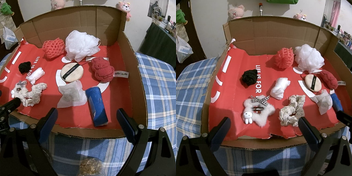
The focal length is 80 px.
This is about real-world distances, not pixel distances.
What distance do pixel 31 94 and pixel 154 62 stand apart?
1.307ft

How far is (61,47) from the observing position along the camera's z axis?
216 mm

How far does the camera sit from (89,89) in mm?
167

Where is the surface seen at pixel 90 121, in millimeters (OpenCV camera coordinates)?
(5, 62, 149)

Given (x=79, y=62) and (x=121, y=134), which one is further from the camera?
(x=79, y=62)

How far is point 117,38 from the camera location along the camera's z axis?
223mm

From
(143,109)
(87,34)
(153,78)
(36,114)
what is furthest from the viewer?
(87,34)

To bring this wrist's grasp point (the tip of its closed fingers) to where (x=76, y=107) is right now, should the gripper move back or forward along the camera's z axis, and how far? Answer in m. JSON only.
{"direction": "forward", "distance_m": 0.032}

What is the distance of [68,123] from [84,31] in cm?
25.3

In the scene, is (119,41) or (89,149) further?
(119,41)

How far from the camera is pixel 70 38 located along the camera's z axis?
0.186m

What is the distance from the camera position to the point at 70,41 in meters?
0.185

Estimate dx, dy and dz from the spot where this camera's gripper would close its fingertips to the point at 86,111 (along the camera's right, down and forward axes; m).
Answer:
(-0.001, 0.012, 0.028)

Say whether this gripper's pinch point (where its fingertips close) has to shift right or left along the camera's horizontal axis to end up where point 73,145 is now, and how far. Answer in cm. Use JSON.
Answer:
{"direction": "left", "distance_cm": 2.6}

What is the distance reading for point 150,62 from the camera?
224mm

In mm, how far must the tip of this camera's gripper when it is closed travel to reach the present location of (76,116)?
39

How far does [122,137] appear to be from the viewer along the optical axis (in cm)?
9.8

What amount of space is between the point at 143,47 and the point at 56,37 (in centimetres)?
123.4

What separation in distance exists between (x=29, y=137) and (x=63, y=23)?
279 mm

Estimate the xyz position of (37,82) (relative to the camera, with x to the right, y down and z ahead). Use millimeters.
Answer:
(-133, -13, 193)

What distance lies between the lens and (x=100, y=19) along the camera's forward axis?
0.173m

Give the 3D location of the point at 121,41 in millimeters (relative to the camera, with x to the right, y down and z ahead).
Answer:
(91, -126, 188)

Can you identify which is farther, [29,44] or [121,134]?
[29,44]

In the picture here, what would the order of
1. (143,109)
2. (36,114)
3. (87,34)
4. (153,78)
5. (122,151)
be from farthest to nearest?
1. (87,34)
2. (153,78)
3. (36,114)
4. (122,151)
5. (143,109)

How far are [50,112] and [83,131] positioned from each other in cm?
6.3

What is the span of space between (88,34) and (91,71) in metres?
0.128

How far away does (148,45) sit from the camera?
793 millimetres
